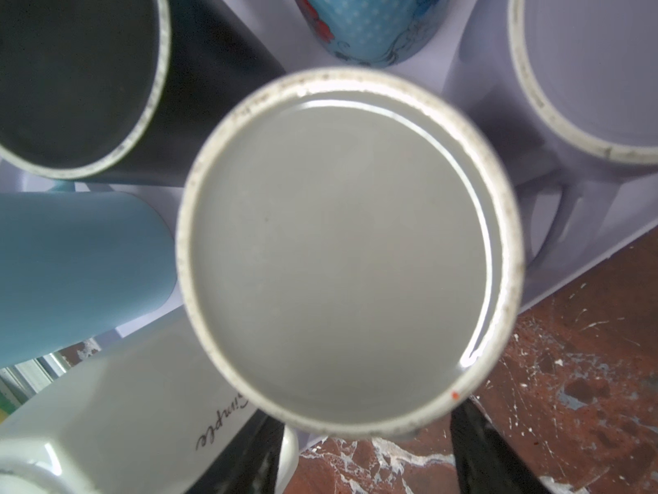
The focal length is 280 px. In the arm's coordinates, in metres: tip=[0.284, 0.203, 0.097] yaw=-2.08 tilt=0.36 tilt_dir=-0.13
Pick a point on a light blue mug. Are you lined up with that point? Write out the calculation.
Light blue mug: at (79, 268)
Where the gripper would land: (379, 312)
Offset right in the picture: about -0.143 m
Offset up in the picture: about 0.037 m
Picture right, in the arm's axes = (cos(yaw), sin(yaw)) = (cos(-2.08), sin(-2.08)) = (-0.487, -0.873)
Picture up, in the arm's axes = (-sin(yaw), cos(yaw)) = (0.873, -0.487)
Move = offset right * picture right + offset up * picture up = -0.143 * (-0.487, -0.873) + 0.037 * (0.873, -0.487) = (0.102, 0.107) m
New position = tip + move = (0.284, 0.203) + (0.102, 0.107) = (0.386, 0.310) m
Length of the move = sqrt(0.102^2 + 0.107^2) = 0.148 m
Lined up (within 0.02 m)? 0.148 >= 0.02, so no
